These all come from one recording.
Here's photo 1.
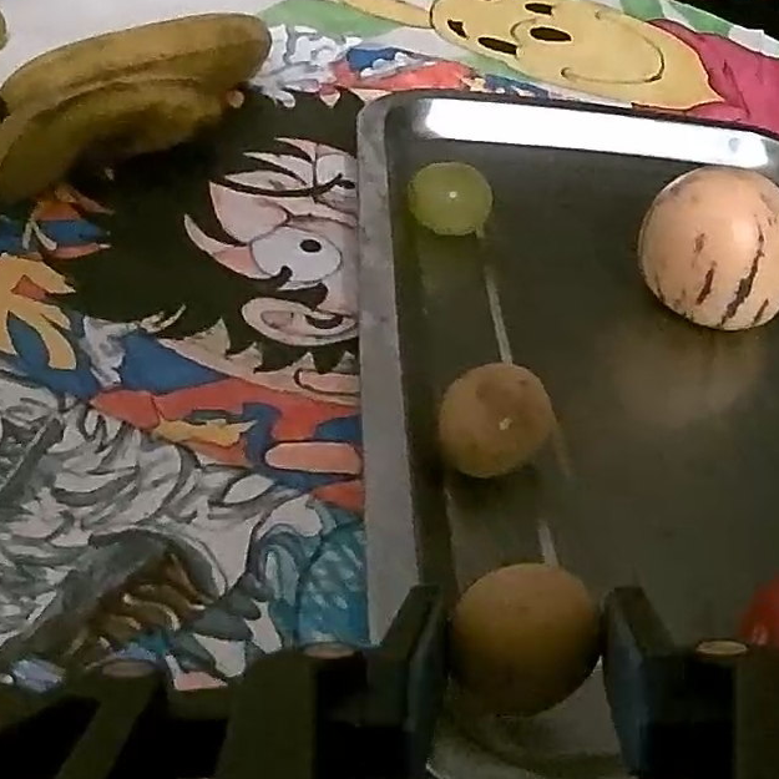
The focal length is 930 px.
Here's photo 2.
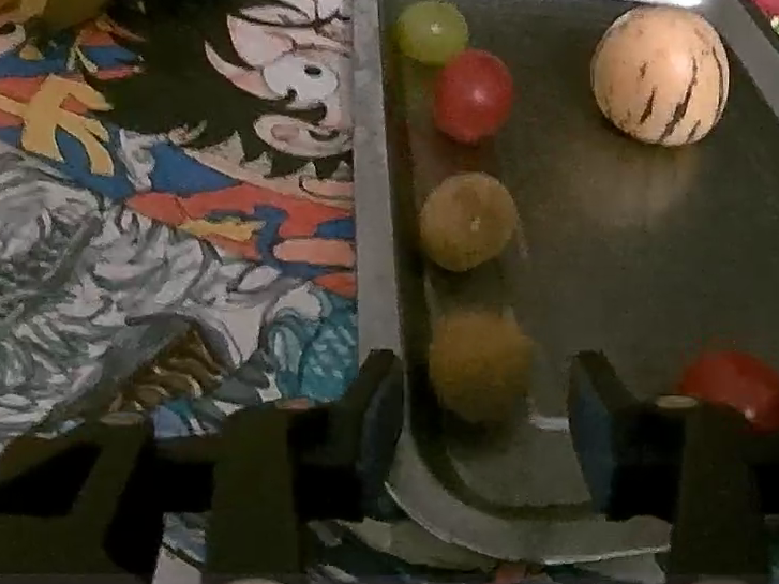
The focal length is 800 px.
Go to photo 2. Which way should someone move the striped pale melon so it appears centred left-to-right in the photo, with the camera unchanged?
left
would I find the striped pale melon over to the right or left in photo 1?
right
